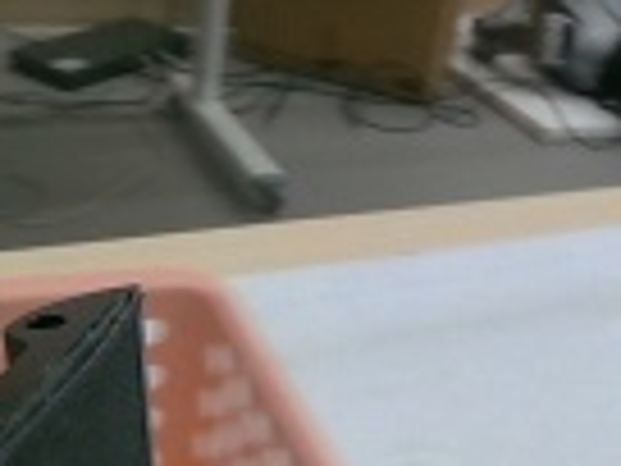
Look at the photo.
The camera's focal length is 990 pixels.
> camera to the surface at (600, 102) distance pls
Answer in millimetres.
2580 millimetres
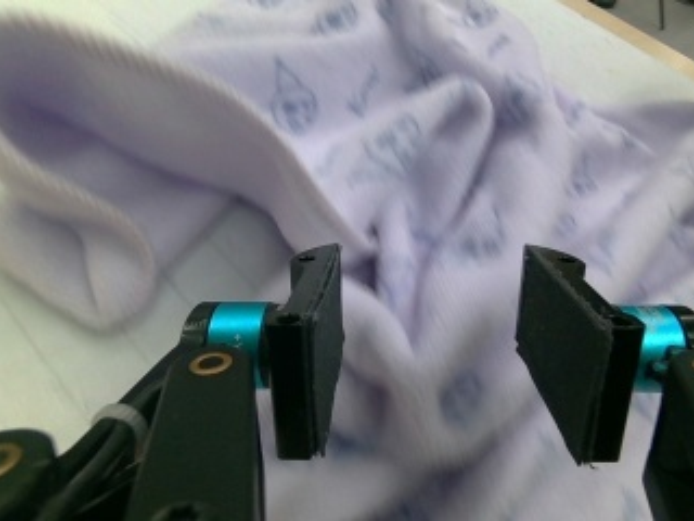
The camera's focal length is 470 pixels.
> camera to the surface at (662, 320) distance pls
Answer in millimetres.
73 millimetres
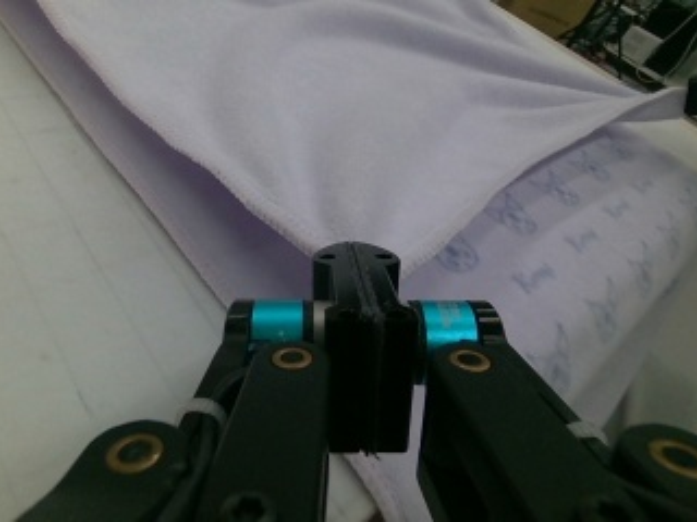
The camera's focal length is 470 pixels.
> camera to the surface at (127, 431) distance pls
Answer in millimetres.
55 millimetres
